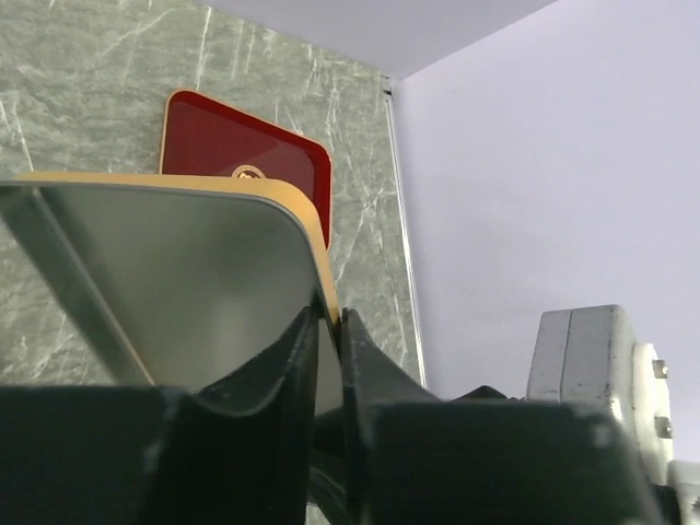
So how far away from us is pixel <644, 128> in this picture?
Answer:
0.545 metres
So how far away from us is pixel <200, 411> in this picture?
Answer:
0.040 metres
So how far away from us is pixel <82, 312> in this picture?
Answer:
0.187 metres
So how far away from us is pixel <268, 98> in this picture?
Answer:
0.573 metres
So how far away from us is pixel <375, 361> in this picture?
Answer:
0.095 metres
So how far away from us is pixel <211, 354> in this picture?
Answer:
0.189 metres
